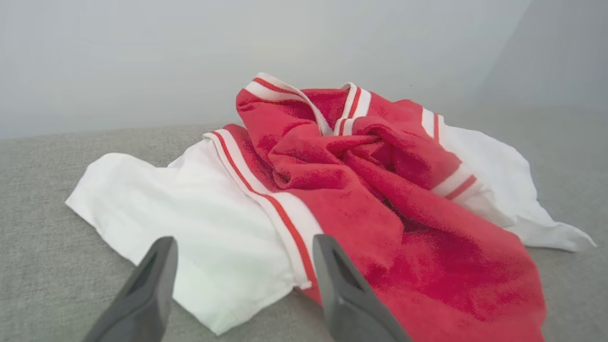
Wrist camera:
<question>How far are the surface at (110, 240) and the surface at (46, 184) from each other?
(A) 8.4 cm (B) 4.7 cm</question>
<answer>A</answer>
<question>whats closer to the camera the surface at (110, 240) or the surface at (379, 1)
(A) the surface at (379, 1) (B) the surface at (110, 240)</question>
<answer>B</answer>
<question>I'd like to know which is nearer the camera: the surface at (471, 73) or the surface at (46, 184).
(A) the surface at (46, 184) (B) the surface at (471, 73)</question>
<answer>A</answer>
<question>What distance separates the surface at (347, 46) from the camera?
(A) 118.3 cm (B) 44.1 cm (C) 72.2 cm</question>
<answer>B</answer>
